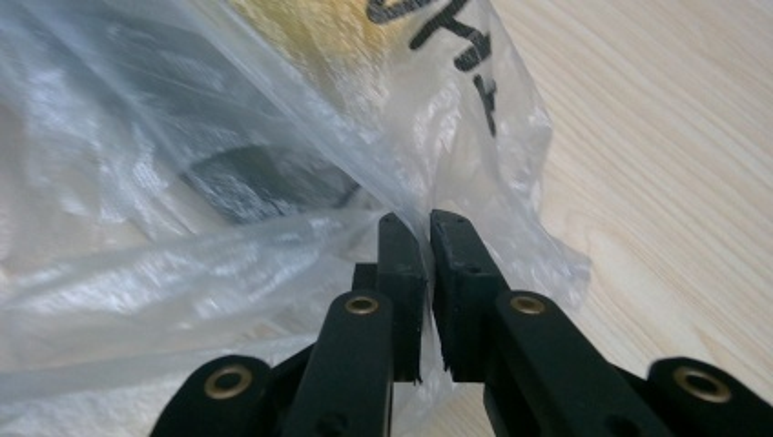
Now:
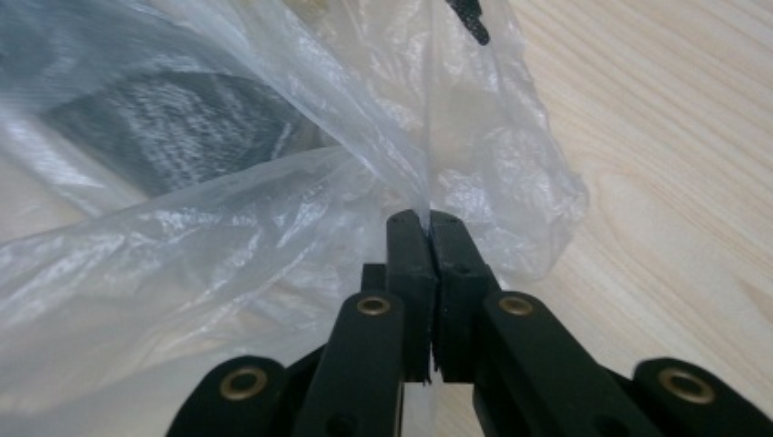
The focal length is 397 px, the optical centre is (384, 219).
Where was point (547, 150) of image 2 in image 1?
[549, 206]
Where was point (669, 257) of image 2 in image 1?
[642, 304]
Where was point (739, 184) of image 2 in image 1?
[696, 250]
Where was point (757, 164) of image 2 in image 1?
[709, 235]
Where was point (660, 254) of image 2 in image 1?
[635, 300]
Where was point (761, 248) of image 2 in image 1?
[711, 303]
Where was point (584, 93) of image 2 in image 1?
[579, 163]
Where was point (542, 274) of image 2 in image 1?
hidden
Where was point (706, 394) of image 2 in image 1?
on the gripper
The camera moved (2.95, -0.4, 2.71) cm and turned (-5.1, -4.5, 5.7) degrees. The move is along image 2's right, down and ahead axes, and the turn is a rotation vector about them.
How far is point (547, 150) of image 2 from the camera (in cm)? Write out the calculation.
Same point in image 1: (549, 206)
Lens distortion: small
Corrected for the turn = (549, 206) rotated by (5.1, 4.5, -5.7) degrees = (584, 151)
Disparity in x = 584 - 547 = 37 px
Pixels from centre = 584 - 384 = 200 px
Depth = (focal length * move right - pixels from centre * move ahead) / disparity = (397 * 2.95 - 200 * 2.71) / 37 = (1171.15 - 542) / 37 = 629.15 / 37 = 17.0 cm
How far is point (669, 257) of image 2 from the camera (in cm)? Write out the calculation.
Same point in image 1: (642, 304)
Lens distortion: small
Corrected for the turn = (642, 304) rotated by (5.1, 4.5, -5.7) degrees = (691, 243)
Disparity in x = 691 - 669 = 22 px
Pixels from centre = 691 - 384 = 307 px
Depth = (focal length * move right - pixels from centre * move ahead) / disparity = (397 * 2.95 - 307 * 2.71) / 22 = (1171.15 - 831.97) / 22 = 339.18 / 22 = 15.4 cm
